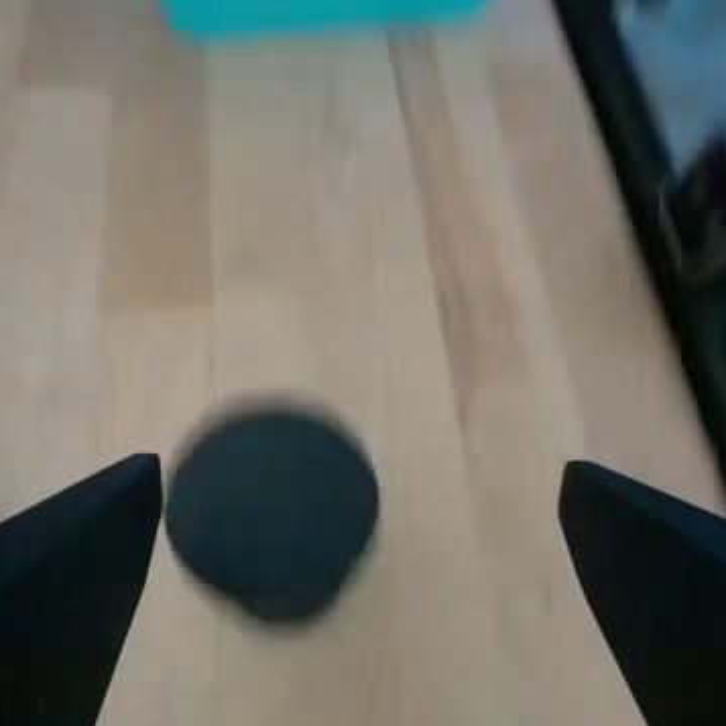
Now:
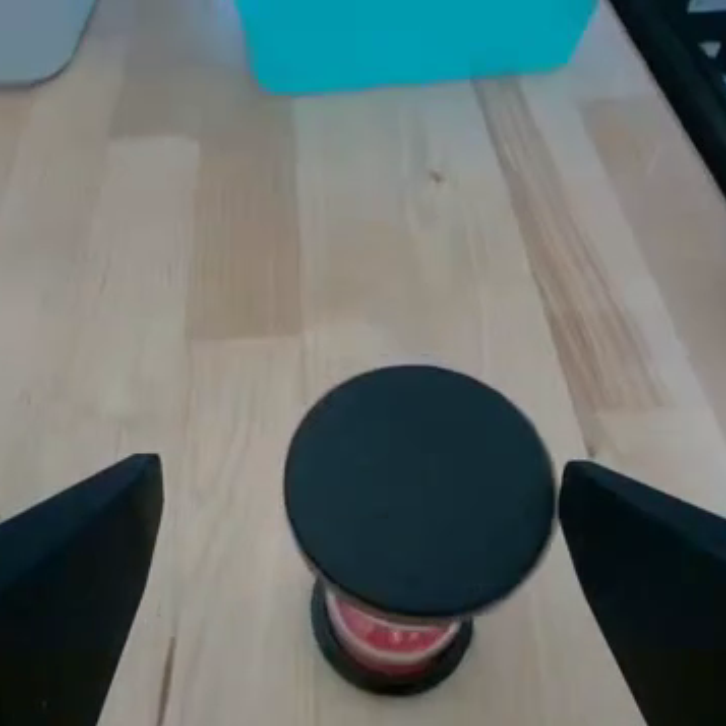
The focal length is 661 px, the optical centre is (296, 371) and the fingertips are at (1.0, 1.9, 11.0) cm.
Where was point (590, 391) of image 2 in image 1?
[467, 365]
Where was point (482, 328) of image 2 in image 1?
[376, 302]
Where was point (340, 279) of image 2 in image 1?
[248, 250]
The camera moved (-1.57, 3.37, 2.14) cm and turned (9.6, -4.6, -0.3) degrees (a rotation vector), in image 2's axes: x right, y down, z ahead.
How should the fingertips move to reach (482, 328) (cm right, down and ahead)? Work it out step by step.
In image 1: (376, 302)
Lens distortion: small
Corrected for the turn = (376, 302) rotated by (-9.6, 4.6, 0.3) degrees = (430, 414)
Parallax in y = 414 - 328 = 86 px
Pixels from centre = 414 - 371 = 43 px
Depth = (focal length * move down - pixels from centre * move ahead) / parallax = (661 * 3.37 - 43 * 2.14) / 86 = (2227.57 - 92.02) / 86 = 2135.55 / 86 = 24.8 cm
Right of the camera = (x - centre x) * depth / focal length = (482 - 296) * 24.8 / 661 = 7.0 cm
Down from the camera = (y - centre y) * depth / focal length = (328 - 371) * 24.8 / 661 = -1.6 cm
From the fingertips = (right, down, depth) - fingertips = (7.0, -1.6, 24.8) - (1.0, 1.9, 11.0) = (6.0, -3.5, 13.8) cm
Between the fingers? no
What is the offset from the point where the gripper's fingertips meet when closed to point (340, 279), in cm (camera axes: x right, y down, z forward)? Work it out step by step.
In image 1: (248, 250)
Lens distortion: small
Corrected for the turn = (248, 250) rotated by (-9.6, 4.6, 0.3) degrees = (302, 362)
Parallax in y = 362 - 279 = 83 px
Pixels from centre = 362 - 371 = -9 px
Depth = (focal length * move down - pixels from centre * move ahead) / parallax = (661 * 3.37 - (-9) * 2.14) / 83 = (2227.57 - (-19.26)) / 83 = 2246.83 / 83 = 27.1 cm
Right of the camera = (x - centre x) * depth / focal length = (340 - 296) * 27.1 / 661 = 1.8 cm
Down from the camera = (y - centre y) * depth / focal length = (279 - 371) * 27.1 / 661 = -3.8 cm
From the fingertips = (right, down, depth) - fingertips = (1.8, -3.8, 27.1) - (1.0, 1.9, 11.0) = (0.8, -5.7, 16.1) cm
Between the fingers? no
